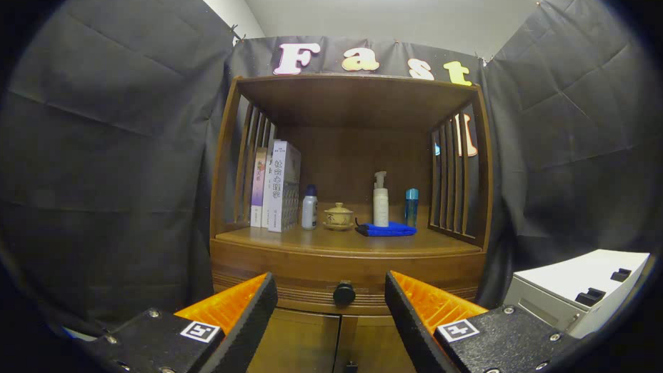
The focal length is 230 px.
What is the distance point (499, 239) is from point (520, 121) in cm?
79.5

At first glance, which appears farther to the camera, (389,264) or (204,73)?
(204,73)

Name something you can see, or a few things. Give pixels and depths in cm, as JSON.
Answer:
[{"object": "white pump bottle", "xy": [380, 199], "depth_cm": 65.3}, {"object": "tan lidded teacup", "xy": [338, 216], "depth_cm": 61.6}, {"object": "drawer knob", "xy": [344, 294], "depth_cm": 35.3}, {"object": "light blue bottle", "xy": [411, 206], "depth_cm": 63.8}, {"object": "wooden cabinet", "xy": [346, 260], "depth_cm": 38.3}, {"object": "bright blue folded cloth", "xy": [386, 229], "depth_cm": 56.2}]

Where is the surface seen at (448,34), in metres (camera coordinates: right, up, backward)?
(1.280, 1.862, -1.761)

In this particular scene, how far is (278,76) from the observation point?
17.21 inches

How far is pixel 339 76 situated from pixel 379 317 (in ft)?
1.797

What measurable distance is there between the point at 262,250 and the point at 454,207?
45.5cm

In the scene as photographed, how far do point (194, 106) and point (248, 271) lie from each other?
38.42 inches

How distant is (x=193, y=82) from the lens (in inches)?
36.24

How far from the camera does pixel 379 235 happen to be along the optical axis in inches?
21.90

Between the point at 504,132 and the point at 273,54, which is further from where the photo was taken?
the point at 273,54

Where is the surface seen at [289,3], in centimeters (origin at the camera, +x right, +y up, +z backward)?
(-44.6, 223.0, -171.2)

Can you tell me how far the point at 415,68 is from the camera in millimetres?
1252

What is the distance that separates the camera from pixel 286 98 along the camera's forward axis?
20.93 inches

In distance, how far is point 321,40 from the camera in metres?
1.323

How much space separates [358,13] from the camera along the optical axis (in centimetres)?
179.3

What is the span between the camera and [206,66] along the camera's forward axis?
990 millimetres
